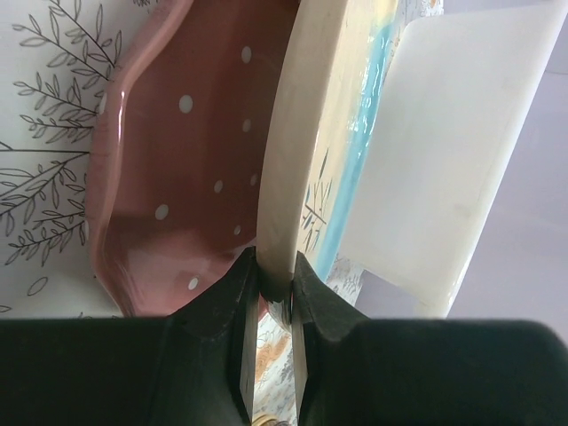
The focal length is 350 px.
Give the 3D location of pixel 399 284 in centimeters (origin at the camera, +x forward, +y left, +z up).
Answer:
(30.0, -10.6, -5.9)

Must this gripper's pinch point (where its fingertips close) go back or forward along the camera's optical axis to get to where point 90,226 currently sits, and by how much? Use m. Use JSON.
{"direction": "back", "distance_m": 0.025}

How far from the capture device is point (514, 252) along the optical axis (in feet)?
1.918

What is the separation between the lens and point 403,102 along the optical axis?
332mm

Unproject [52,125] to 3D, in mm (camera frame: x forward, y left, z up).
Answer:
(104, 68, 27)

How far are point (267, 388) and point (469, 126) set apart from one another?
0.320 m

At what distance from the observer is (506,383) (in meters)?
0.030

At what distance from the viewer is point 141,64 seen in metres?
0.116

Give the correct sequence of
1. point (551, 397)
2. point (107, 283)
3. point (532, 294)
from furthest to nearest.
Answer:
1. point (532, 294)
2. point (107, 283)
3. point (551, 397)

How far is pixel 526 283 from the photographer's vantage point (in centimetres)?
57.6

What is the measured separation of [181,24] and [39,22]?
0.154 feet

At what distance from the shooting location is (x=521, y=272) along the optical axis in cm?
58.0

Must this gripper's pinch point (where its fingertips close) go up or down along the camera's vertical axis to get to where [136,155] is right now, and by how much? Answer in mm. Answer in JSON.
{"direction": "up", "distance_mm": 40}

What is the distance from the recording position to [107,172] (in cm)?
11.9

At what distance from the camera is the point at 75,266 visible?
127mm

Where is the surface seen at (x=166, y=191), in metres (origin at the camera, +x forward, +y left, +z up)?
(0.144, 0.046, 0.010)

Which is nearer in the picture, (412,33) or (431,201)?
(431,201)

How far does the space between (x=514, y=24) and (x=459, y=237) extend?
18.3 centimetres

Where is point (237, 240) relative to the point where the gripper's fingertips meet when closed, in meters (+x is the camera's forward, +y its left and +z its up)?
(0.046, 0.021, 0.004)

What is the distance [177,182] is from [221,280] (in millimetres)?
60

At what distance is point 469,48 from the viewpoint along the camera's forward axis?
0.303 meters

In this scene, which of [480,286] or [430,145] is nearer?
[430,145]

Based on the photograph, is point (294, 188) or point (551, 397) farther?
point (294, 188)

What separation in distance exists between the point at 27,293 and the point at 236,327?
0.286 feet

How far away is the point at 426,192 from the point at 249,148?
0.184m

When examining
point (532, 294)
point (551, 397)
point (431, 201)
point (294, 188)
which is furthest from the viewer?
point (532, 294)

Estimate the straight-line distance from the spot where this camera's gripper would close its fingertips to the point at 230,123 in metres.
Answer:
0.068
